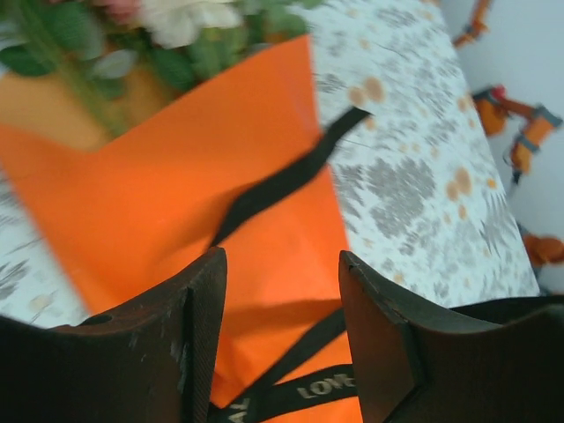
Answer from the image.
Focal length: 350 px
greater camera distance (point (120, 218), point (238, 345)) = point (238, 345)
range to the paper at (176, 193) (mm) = 256
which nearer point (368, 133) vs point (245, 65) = point (245, 65)
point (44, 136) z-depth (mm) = 256
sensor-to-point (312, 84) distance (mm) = 360
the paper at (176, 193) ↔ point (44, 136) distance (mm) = 109
